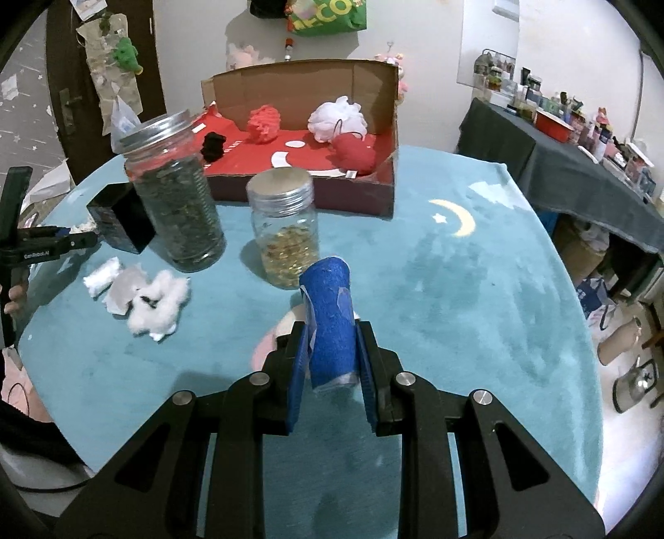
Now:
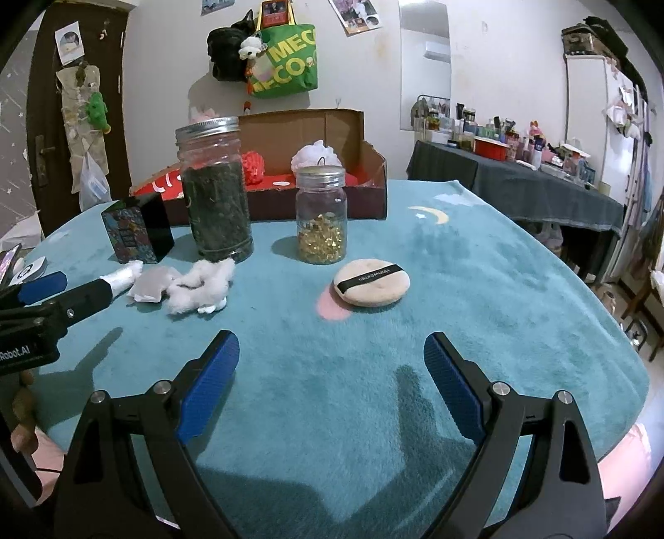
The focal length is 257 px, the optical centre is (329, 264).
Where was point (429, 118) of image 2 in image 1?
[490, 76]
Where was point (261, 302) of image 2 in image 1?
[205, 334]
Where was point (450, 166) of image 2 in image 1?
[508, 133]
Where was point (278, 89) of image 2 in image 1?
[322, 28]
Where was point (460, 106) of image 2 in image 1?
[525, 71]
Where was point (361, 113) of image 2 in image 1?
[397, 68]
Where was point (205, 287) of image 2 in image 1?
[156, 312]
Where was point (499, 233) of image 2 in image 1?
[531, 264]
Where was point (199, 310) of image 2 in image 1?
[151, 335]
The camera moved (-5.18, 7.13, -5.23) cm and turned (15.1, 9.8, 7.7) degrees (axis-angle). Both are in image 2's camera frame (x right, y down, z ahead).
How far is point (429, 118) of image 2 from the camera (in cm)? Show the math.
Same point in image 1: (490, 76)
Lens distortion: too large to triangulate
Depth by eye ≈ 113.0 cm
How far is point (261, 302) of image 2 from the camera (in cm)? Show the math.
Same point in image 1: (205, 334)
Lens distortion: too large to triangulate
Depth by eye ≈ 17.5 cm
